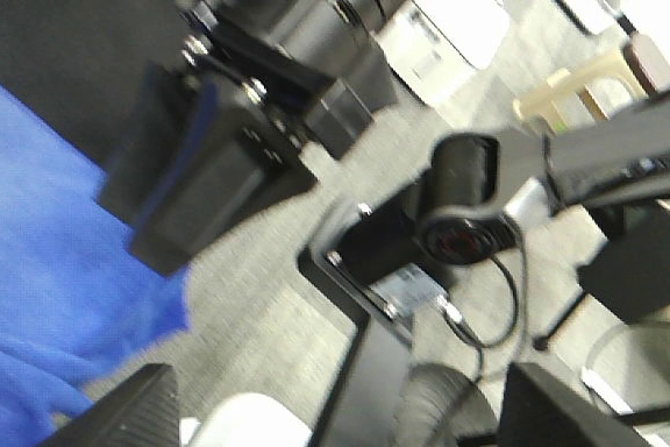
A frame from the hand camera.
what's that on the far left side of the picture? a blue cloth
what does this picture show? it's a robot wrist view of a blue cloth, some dark mechanical arm parts and a grey floor.
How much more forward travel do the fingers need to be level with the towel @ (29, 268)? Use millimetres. 278
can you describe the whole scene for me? a blue cloth hangs over a dark surface on the left, next to black and grey robot arm parts with cables. below them is a greyish floor with some white and beige items in the blurry background. two dark gripper fingers poke in at the bottom edge.
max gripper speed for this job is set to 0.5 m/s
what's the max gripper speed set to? the max gripper speed is 0.5 m/s.
